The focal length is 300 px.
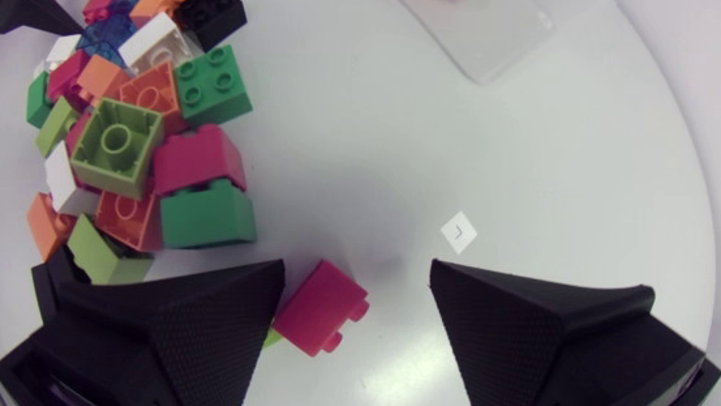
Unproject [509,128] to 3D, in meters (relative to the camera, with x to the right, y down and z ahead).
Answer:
(0.088, -0.043, 0.156)

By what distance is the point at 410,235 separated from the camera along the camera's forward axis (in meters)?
0.14

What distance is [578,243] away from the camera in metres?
0.15

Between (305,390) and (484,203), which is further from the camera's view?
(484,203)

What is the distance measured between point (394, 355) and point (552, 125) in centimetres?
16.9

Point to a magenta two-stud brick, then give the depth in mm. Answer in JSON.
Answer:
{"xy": [318, 308], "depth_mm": 107}

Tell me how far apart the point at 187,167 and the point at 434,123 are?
0.12 m

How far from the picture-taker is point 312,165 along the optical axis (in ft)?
0.45

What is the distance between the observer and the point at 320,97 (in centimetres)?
14.1

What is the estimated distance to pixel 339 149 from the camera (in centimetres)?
13.9

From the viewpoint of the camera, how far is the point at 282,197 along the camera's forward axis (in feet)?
0.43

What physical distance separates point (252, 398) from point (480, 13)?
0.900 feet

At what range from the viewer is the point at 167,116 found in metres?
0.11

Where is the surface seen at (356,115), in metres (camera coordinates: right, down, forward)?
(-0.002, -0.043, 0.143)

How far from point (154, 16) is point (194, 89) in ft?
0.19

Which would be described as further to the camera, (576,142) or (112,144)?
(576,142)

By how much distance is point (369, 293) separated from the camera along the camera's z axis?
13.1 cm

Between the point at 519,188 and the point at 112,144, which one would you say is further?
the point at 519,188
